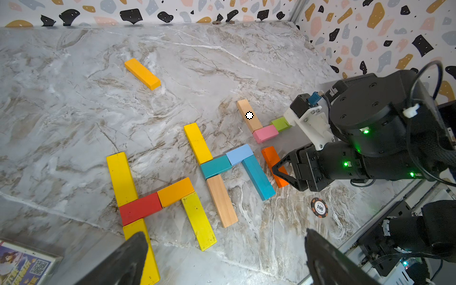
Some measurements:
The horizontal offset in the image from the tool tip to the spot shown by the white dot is 6 cm to the right.
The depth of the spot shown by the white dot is 41 cm.
